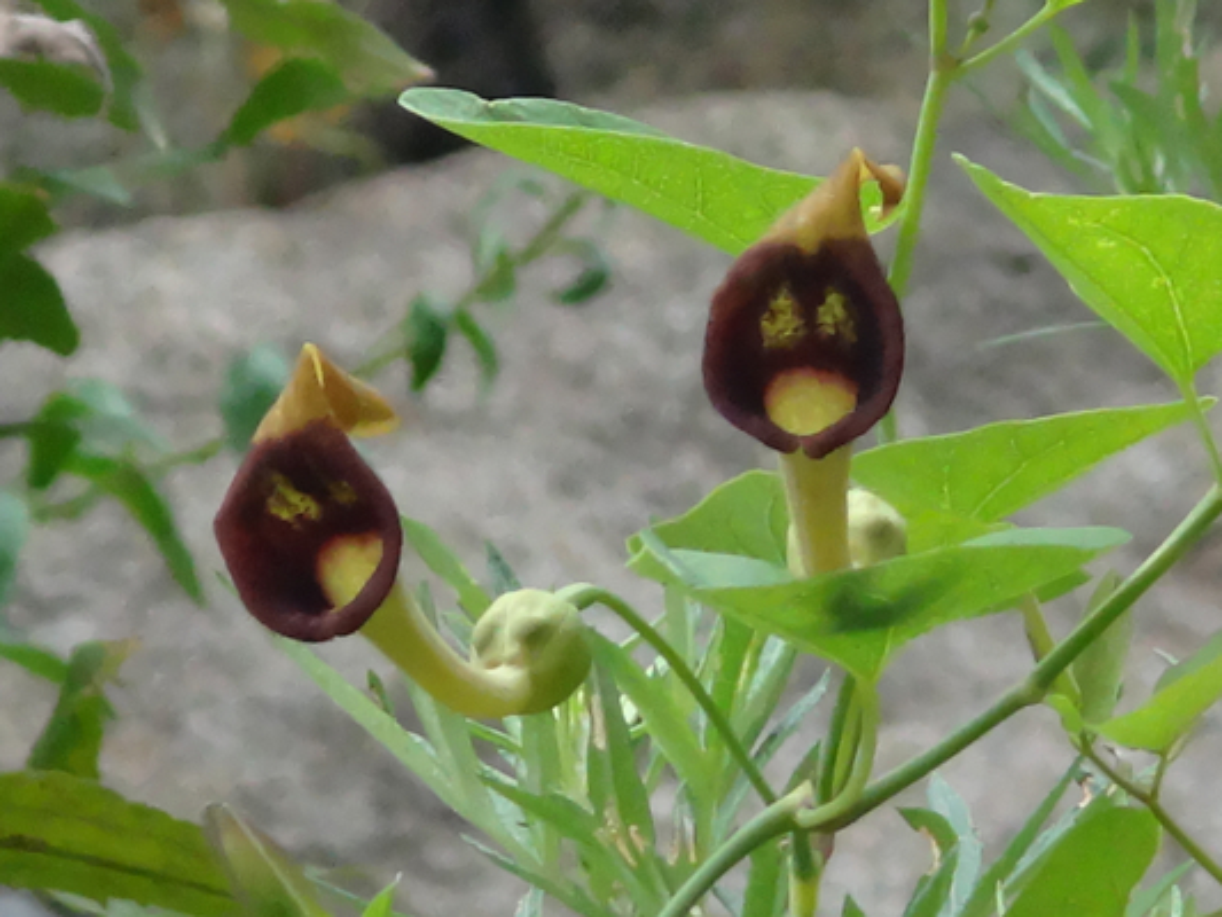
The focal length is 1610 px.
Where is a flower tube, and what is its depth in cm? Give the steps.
Pixel: (810, 351)
Edge pixels: (796, 571), (856, 150)
Size in the image = sqrt((856 - 796)^2 + (571 - 150)^2) = 425 px
Physical size ≈ 2.6 cm
Depth = focal length * physical size / size in the image = 1610 * 2.6 / 425 = 9.8 cm
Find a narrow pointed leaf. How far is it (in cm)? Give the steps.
Pixel: (624, 163)
Edge pixels: (404, 95), (785, 209)
Size in the image = sqrt((785 - 404)^2 + (209 - 95)^2) = 398 px
Physical size ≈ 2.6 cm
Depth = focal length * physical size / size in the image = 1610 * 2.6 / 398 = 10.5 cm
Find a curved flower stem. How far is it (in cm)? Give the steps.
Pixel: (679, 670)
Edge pixels: (585, 583), (776, 801)
Size in the image = sqrt((776 - 585)^2 + (801 - 583)^2) = 290 px
Physical size ≈ 2.2 cm
Depth = focal length * physical size / size in the image = 1610 * 2.2 / 290 = 12.2 cm
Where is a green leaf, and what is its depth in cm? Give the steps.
Pixel: (876, 592)
Edge pixels: (643, 574), (1124, 537)
Size in the image = sqrt((1124 - 643)^2 + (574 - 537)^2) = 482 px
Physical size ≈ 3.0 cm
Depth = focal length * physical size / size in the image = 1610 * 3.0 / 482 = 10.0 cm
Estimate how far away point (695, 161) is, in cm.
10.4
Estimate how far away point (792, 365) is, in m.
0.10
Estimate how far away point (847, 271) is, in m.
0.10
